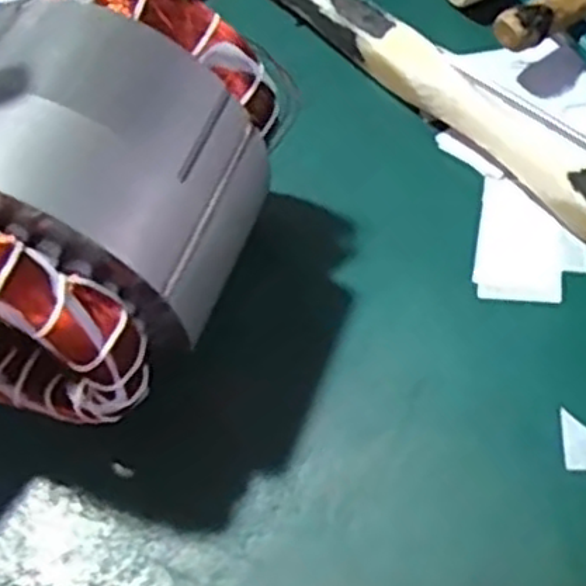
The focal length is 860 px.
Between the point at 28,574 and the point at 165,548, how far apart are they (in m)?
0.06

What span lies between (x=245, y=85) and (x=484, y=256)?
0.528 ft

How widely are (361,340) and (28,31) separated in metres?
0.22

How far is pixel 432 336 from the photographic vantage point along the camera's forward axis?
0.46 m

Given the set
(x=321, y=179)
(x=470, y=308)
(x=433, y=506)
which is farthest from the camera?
(x=321, y=179)

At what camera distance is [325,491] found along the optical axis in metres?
0.42

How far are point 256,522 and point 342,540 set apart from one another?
0.138ft

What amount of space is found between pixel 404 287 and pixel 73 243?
7.49 inches

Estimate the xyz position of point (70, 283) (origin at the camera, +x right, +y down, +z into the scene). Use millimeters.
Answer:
(-87, -4, 348)

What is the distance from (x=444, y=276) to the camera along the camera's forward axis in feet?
1.55

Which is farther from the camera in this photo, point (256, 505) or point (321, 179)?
point (321, 179)

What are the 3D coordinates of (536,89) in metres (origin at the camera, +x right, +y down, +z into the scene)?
(0.154, -0.129, 0.537)

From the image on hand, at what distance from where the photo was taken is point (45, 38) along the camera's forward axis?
0.37m

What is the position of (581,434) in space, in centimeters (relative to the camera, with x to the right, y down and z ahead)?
(14.1, 7.0, 41.5)

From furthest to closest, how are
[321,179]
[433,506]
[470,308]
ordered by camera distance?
[321,179], [470,308], [433,506]

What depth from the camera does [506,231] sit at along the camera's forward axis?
48.2 cm

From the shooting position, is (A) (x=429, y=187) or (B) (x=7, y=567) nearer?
(B) (x=7, y=567)

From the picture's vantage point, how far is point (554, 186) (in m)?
0.47

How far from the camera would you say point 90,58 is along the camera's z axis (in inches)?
14.49

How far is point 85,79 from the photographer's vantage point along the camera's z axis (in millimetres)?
363

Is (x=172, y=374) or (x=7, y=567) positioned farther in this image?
(x=172, y=374)

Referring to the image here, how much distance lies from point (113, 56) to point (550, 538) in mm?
289

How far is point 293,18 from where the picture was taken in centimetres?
58.9
